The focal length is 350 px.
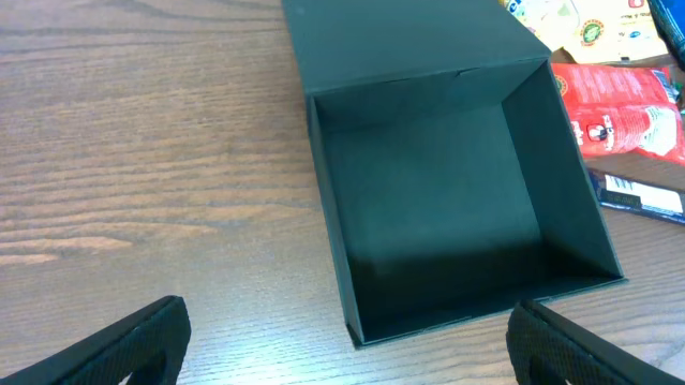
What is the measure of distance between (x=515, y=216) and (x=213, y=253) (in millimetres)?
280

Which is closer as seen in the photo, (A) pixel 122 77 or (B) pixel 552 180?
(B) pixel 552 180

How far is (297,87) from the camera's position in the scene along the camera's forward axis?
34.4 cm

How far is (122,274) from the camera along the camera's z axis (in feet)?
0.981

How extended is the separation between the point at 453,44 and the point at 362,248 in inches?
7.44

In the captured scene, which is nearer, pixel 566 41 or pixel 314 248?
pixel 314 248

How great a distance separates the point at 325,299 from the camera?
12.01 inches

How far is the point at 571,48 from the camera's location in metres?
0.361

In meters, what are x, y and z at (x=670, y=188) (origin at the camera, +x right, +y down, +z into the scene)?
(0.332, -0.004, 0.345)

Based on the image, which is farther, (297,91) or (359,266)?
(297,91)

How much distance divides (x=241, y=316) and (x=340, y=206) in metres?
0.128

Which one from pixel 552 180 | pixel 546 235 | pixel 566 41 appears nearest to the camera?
pixel 552 180

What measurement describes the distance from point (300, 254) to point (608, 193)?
0.292 m

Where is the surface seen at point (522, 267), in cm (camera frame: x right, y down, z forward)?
(16.6, 6.9, 31.9)

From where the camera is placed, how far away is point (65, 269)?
0.974ft

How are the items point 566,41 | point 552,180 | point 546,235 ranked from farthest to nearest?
point 566,41, point 546,235, point 552,180

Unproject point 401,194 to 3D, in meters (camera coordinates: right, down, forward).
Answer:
(0.055, 0.002, 0.325)

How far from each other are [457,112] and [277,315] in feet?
0.840

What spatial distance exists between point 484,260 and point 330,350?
0.522 feet

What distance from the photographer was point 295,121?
336 mm

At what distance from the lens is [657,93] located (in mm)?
327

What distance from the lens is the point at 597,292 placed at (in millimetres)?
320

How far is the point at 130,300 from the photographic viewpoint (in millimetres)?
295
